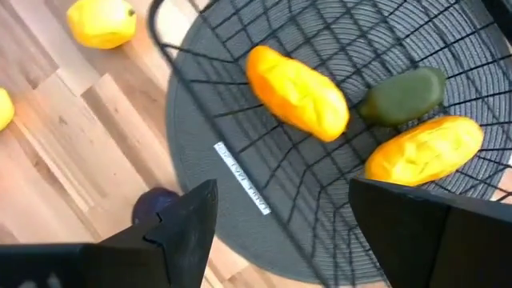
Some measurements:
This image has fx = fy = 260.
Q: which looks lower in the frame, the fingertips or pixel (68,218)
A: pixel (68,218)
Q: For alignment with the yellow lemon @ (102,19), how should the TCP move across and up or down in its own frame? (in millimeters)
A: 168 mm to the left and 82 mm up
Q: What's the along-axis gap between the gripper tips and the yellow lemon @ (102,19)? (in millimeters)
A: around 184 mm
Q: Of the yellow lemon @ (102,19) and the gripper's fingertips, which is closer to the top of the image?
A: the yellow lemon @ (102,19)
